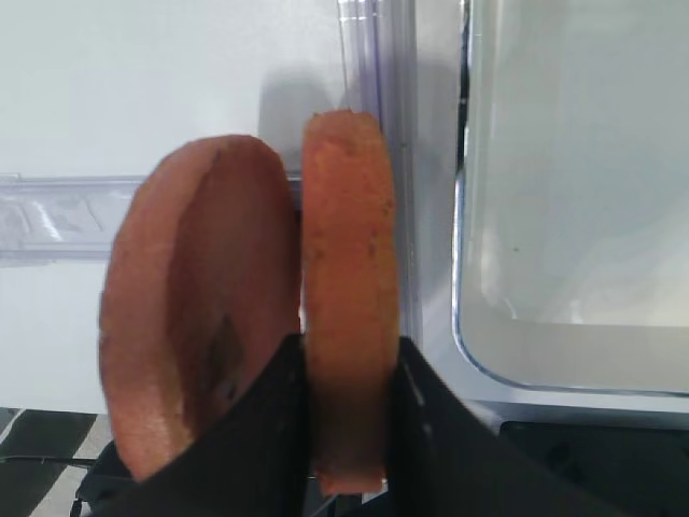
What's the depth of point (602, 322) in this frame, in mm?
Point (602, 322) sits about 194 millimeters away.
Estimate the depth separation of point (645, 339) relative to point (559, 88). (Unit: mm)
Point (645, 339) is 33 millimeters farther back.
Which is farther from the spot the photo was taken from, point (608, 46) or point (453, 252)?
Point (453, 252), by depth.
